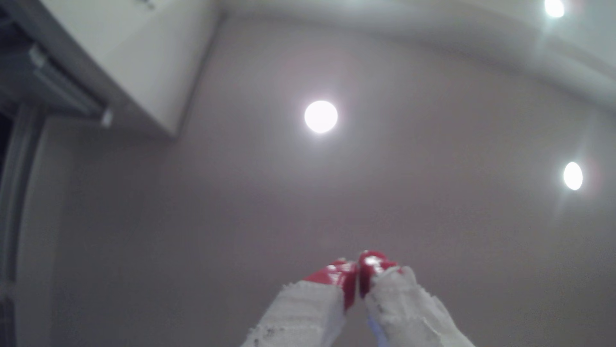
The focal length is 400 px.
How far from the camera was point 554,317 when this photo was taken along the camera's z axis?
90.9 cm

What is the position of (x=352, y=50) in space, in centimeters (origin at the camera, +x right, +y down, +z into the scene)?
(8.0, -37.0, 106.9)

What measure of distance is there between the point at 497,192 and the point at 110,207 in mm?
1073

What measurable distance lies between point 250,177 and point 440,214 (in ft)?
1.604

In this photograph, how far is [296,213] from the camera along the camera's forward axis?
0.970 metres

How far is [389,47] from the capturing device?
3.519ft

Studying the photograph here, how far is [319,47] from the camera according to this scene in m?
1.070

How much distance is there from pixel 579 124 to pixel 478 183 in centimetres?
48.1

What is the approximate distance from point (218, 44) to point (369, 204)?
24.83 inches

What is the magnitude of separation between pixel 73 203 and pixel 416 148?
1.013 metres

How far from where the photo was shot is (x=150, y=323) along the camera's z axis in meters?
0.902

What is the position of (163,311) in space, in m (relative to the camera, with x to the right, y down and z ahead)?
(-0.418, 0.341, 0.910)

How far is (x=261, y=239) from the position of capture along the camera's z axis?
95.5 cm

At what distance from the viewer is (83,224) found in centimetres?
96.2

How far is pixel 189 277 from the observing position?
3.059ft

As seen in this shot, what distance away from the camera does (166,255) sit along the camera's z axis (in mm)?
945

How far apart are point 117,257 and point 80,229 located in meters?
0.169

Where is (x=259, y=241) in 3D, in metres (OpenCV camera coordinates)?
(-0.156, 0.147, 0.954)
